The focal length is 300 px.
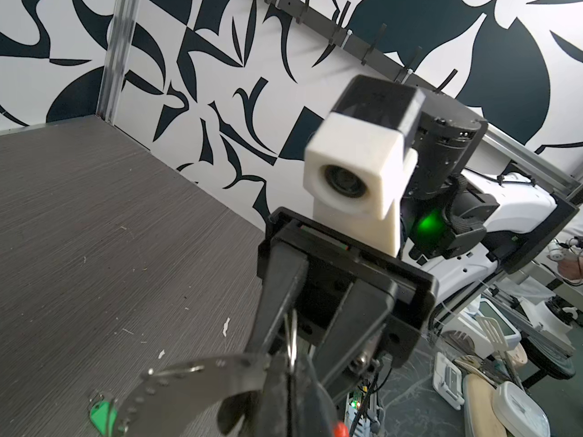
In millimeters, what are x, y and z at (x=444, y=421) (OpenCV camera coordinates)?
(293, 363, 605)

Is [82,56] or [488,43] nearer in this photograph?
[488,43]

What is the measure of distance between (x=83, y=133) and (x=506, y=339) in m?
1.15

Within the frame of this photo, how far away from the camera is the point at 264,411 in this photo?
0.234 feet

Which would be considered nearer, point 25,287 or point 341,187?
point 341,187

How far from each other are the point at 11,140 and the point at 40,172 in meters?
0.10

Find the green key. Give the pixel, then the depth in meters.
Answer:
(100,415), 0.357 meters

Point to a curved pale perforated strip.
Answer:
[181, 388]

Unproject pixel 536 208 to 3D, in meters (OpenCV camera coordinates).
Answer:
(0.301, -0.012, 0.376)

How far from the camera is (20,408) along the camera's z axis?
0.33 metres

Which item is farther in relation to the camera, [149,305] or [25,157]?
[25,157]

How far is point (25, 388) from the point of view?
342 millimetres

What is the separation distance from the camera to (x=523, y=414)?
60.1 cm

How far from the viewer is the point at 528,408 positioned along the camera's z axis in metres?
0.62

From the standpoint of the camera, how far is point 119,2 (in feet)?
2.21

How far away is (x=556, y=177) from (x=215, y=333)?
0.69 metres

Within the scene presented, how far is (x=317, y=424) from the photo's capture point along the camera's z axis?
68 millimetres

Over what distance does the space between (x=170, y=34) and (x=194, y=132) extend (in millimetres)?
220

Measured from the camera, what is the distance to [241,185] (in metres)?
0.81
